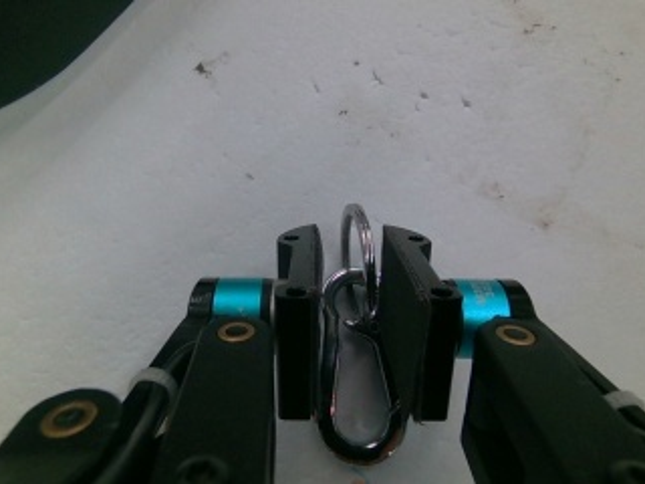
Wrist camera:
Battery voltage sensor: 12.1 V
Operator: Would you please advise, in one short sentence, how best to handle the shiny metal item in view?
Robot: Grip it firmly by its flat sides so that the smooth metal does not slip or rotate.
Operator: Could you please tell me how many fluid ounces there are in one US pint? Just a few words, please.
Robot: 16 US fluid ounces
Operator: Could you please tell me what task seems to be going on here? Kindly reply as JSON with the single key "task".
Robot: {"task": "grasping a metal carabiner clip with a ring attached"}
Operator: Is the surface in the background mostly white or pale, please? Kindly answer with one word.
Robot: Yes
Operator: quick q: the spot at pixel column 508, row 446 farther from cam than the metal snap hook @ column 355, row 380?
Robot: no
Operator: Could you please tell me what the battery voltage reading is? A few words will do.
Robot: 12.1 V
